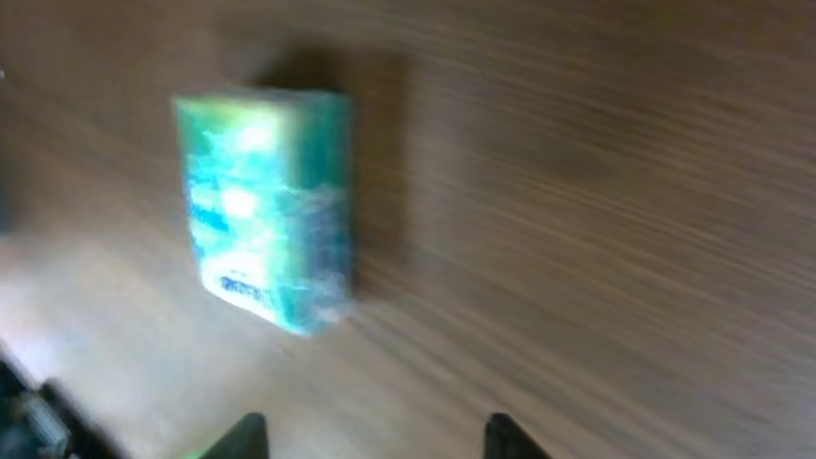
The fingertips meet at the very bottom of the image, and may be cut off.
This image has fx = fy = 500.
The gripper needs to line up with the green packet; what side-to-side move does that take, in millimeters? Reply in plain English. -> In the left-right direction, the green packet is displaced from the claw by 31 millimetres to the left.
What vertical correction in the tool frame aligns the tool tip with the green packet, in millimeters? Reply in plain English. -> To bring the jaws onto the green packet vertically in the wrist view, the gripper should travel 43 millimetres up.
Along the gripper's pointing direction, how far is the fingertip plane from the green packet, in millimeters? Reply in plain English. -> Moving straight along its axis, the tool tip reaches the level of the green packet after 70 millimetres.
